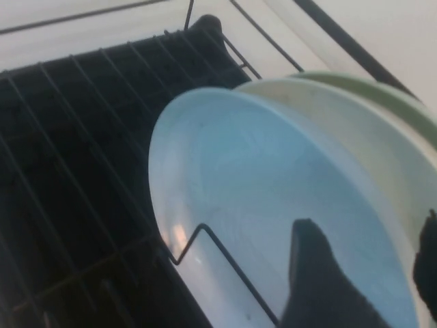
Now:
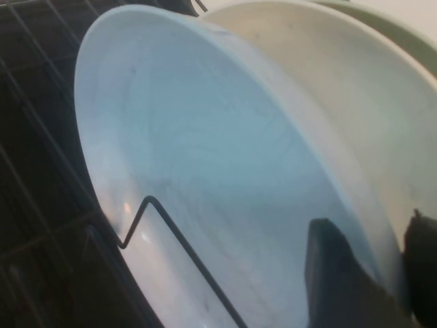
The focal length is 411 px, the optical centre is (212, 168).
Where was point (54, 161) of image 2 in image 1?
[116, 191]
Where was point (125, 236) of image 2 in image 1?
[180, 255]
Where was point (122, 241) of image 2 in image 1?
[176, 259]
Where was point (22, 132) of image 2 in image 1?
[89, 167]
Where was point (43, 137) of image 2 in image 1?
[106, 170]
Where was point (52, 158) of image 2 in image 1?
[114, 188]
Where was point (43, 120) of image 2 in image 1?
[105, 155]
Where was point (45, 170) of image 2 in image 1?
[109, 198]
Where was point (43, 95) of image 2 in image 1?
[104, 133]
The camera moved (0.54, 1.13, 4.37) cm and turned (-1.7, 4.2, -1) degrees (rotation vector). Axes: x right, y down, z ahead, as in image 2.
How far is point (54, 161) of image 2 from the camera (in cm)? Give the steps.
In image 1: (116, 191)
Lens distortion: small
Corrected for the turn = (116, 191) rotated by (1.7, -4.2, 1) degrees = (83, 177)
Disparity in x = 83 - 54 = 29 px
Pixels from centre = 83 - 212 = -129 px
Depth = (focal length * move right - pixels from centre * move ahead) / disparity = (411 * 0.54 - (-129) * 4.37) / 29 = (221.94 - (-563.73)) / 29 = 785.67 / 29 = 27.1 cm
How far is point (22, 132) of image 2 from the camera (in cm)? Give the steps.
In image 1: (89, 167)
Lens distortion: small
Corrected for the turn = (89, 167) rotated by (1.7, -4.2, 1) degrees = (55, 152)
Disparity in x = 55 - 22 = 33 px
Pixels from centre = 55 - 212 = -157 px
Depth = (focal length * move right - pixels from centre * move ahead) / disparity = (411 * 0.54 - (-157) * 4.37) / 33 = (221.94 - (-686.09)) / 33 = 908.03 / 33 = 27.5 cm
